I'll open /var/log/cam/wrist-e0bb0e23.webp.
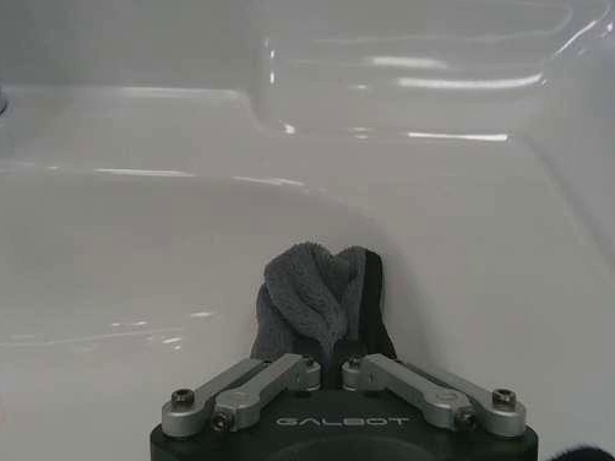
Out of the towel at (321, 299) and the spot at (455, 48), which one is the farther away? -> The spot at (455, 48).
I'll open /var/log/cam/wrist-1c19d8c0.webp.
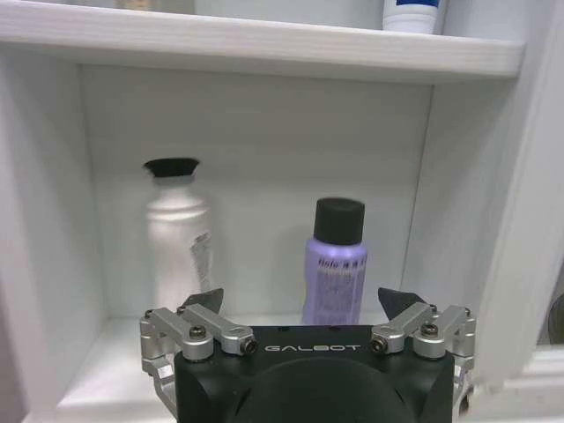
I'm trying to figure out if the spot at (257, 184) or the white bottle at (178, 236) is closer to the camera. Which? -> The white bottle at (178, 236).
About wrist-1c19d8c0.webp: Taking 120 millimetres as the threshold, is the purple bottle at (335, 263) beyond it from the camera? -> Yes.
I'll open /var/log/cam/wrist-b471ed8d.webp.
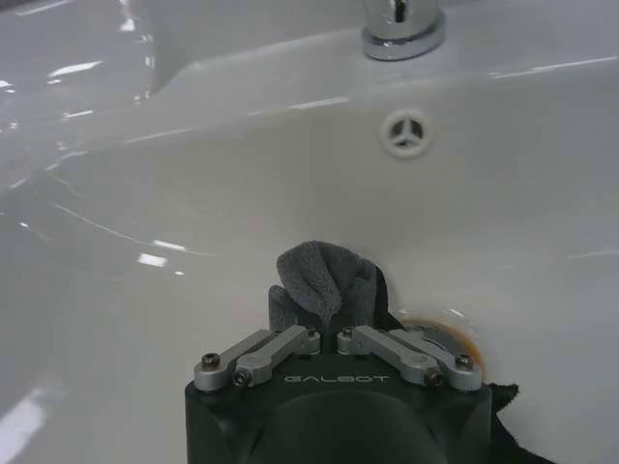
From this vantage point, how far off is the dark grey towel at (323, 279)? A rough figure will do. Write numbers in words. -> Two hundred nine millimetres.
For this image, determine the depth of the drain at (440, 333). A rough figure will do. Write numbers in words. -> Two hundred thirty-four millimetres.
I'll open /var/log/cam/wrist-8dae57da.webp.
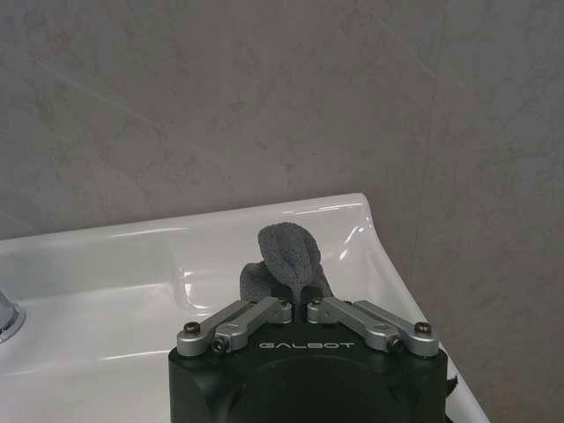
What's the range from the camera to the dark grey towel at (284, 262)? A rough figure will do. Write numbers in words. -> Two hundred three millimetres.
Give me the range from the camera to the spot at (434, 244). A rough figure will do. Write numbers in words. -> Four hundred sixty-one millimetres.
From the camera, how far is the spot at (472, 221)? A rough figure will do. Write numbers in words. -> Four hundred forty-nine millimetres.
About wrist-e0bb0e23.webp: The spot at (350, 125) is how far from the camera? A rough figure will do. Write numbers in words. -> Two hundred ninety-one millimetres.
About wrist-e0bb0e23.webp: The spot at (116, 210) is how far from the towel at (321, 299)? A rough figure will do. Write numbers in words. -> One hundred forty millimetres.
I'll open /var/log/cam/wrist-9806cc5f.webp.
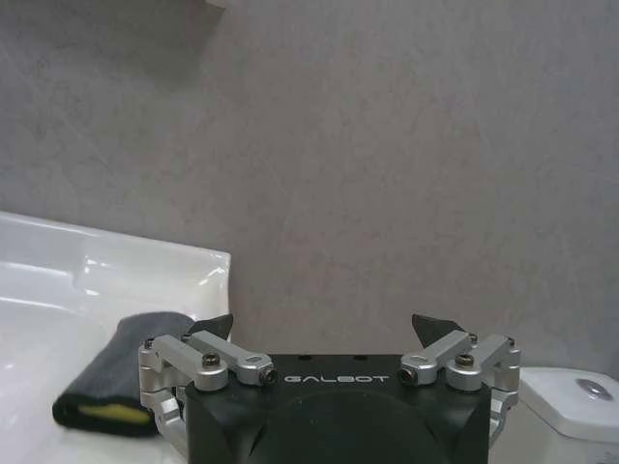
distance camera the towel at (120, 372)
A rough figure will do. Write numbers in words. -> Three hundred forty-two millimetres.
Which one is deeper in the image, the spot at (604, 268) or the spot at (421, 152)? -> The spot at (604, 268).
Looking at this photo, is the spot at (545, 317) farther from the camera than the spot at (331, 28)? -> Yes.
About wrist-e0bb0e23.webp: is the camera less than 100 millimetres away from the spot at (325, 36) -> No.
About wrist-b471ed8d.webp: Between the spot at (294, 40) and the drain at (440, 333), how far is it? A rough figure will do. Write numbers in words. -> Two hundred twenty-eight millimetres.
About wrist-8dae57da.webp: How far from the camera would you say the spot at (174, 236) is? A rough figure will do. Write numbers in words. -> Three hundred seventy-three millimetres.
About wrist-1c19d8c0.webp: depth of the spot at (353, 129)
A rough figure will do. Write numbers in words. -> Two hundred eighty-two millimetres.
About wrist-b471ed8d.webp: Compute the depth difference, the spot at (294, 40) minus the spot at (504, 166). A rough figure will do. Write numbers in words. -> Sixty-nine millimetres.
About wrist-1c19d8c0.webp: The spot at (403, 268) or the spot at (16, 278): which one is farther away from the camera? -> The spot at (403, 268).
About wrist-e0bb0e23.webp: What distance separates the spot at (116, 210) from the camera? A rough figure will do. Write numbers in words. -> Two hundred seventy-four millimetres.
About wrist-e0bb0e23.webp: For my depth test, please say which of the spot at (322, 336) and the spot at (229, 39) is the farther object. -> The spot at (229, 39).
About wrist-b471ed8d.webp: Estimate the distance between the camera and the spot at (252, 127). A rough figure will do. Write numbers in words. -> Two hundred twenty-nine millimetres.
